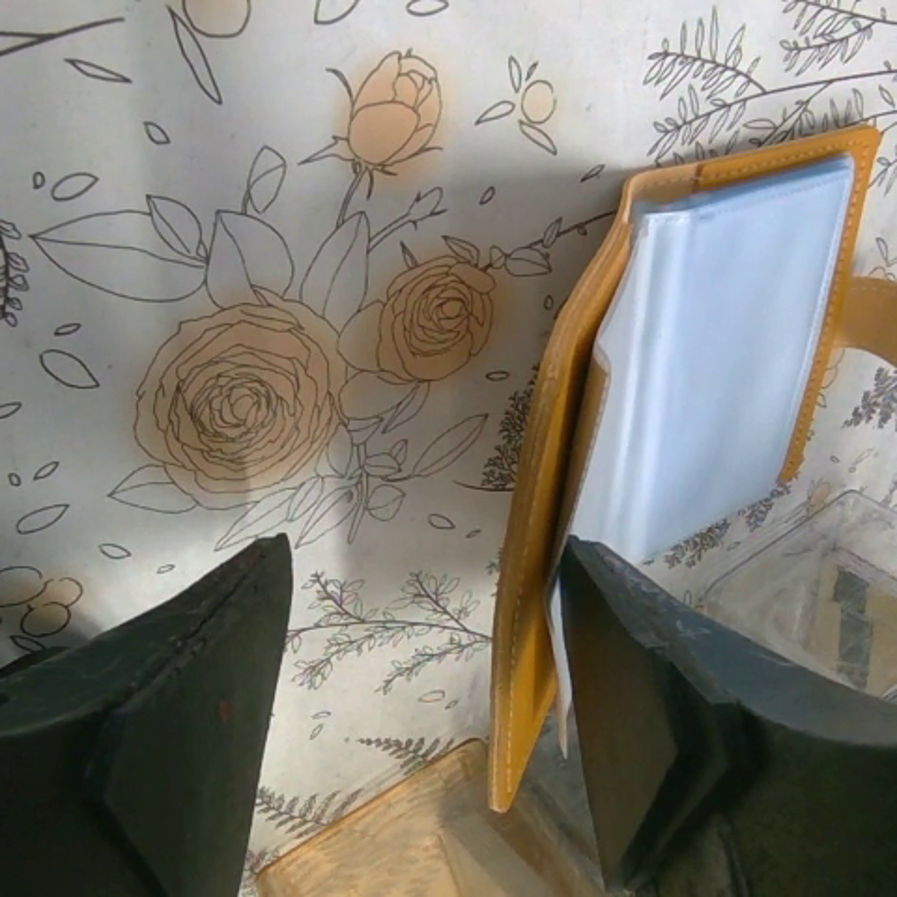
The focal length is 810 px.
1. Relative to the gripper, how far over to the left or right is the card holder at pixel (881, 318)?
Right 12.1 cm
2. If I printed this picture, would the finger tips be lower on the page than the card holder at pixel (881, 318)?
Yes
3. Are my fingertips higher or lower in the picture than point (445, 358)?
Lower
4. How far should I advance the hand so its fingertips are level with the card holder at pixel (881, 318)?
8.5 cm
